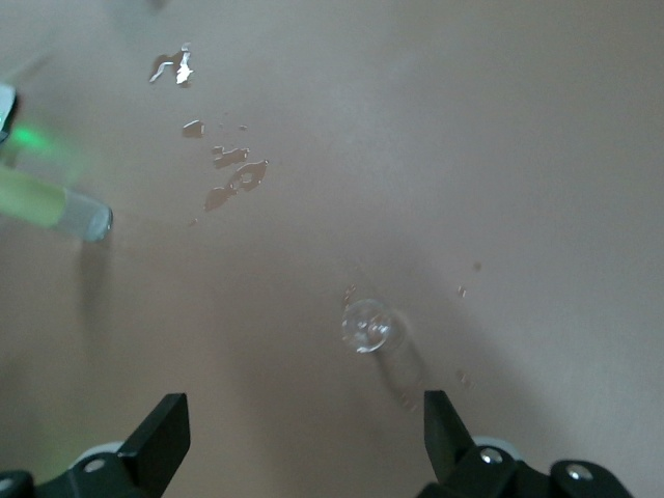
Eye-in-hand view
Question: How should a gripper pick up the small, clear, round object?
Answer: Gently, with a light pinch from both sides

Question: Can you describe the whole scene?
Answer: A smooth, grayish-beige surface has several small puddles and drops of clear liquid on it, along with a small transparent round object near the middle. At the left edge are a pale green cylindrical object with a translucent end and a green glow beside it. Two black gripper fingers reach in from the bottom.

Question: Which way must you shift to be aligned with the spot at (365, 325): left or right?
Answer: right

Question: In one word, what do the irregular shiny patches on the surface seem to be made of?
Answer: Water

